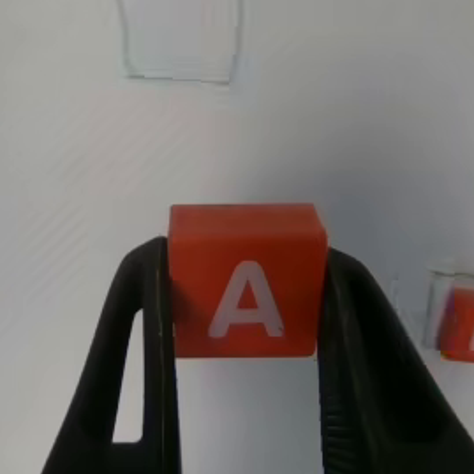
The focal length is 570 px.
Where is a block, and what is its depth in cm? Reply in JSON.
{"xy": [245, 249], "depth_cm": 10.4}
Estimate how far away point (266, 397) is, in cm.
27.1
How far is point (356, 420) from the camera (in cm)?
8.1
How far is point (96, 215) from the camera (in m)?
0.242
